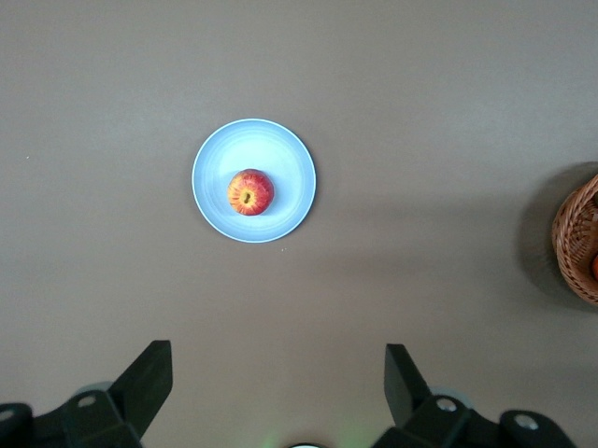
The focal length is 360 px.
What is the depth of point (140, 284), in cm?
64.4
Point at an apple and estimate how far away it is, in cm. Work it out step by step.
Location: (249, 191)
Endpoints: (227, 192), (274, 192)
Size in pixels = 274 − 227 = 47 px
Physical size ≈ 7.1 cm
Distance = focal length × physical size ÷ size in pixels = 360 × 7.1 ÷ 47 = 54.4 cm
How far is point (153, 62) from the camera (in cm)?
57.6
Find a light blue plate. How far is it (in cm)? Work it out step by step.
Location: (263, 145)
Endpoints: (192, 180), (315, 180)
Size in pixels = 315 − 192 = 123 px
Physical size ≈ 20.1 cm
Distance = focal length × physical size ÷ size in pixels = 360 × 20.1 ÷ 123 = 58.8 cm
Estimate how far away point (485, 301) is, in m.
0.64
